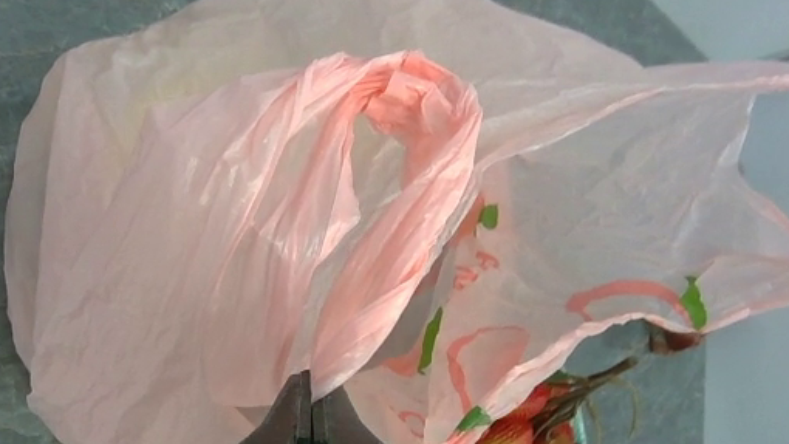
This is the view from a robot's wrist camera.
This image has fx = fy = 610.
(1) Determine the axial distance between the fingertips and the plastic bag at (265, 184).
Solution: ~4.5 centimetres
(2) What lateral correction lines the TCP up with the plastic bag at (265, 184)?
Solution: left: 1.2 centimetres
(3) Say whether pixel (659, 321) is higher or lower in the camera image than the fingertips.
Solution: higher
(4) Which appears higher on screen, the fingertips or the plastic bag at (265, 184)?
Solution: the plastic bag at (265, 184)
